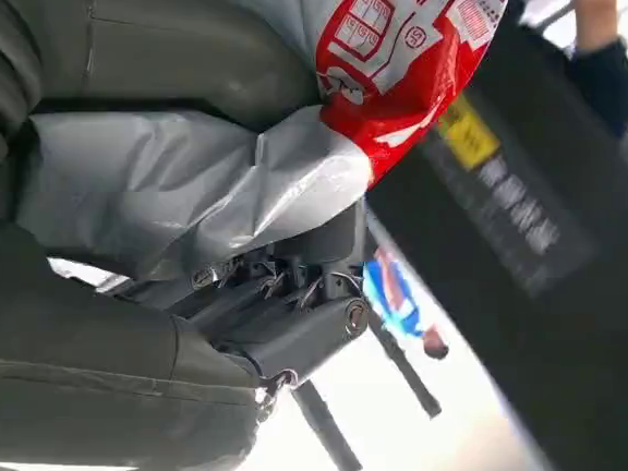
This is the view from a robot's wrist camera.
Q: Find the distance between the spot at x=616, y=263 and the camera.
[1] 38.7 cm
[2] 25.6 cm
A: 2
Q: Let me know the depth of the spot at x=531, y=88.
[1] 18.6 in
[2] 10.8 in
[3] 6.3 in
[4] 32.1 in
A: 2
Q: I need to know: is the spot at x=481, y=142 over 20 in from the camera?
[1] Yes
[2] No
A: 2
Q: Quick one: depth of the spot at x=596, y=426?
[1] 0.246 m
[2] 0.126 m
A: 1
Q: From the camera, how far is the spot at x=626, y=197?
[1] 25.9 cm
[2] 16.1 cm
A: 1
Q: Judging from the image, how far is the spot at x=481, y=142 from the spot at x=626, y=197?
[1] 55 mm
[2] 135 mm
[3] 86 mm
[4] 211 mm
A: 3
